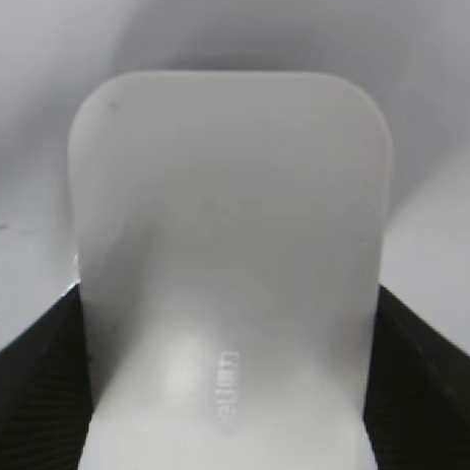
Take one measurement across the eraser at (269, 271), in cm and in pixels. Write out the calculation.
Actual size ≈ 6.0 cm
Endpoints: (79, 271), (378, 271)
Size in pixels = 378 - 79 = 299 px
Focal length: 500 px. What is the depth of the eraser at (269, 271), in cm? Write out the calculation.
Distance = focal length × actual size / size in pixels = 500 × 6.0 / 299 = 10.0 cm
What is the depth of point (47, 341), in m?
0.088
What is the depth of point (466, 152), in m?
0.140
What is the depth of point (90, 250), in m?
0.099
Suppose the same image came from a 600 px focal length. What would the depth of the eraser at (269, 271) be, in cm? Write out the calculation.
Distance = focal length × actual size / size in pixels = 600 × 6.0 / 299 = 12.0 cm
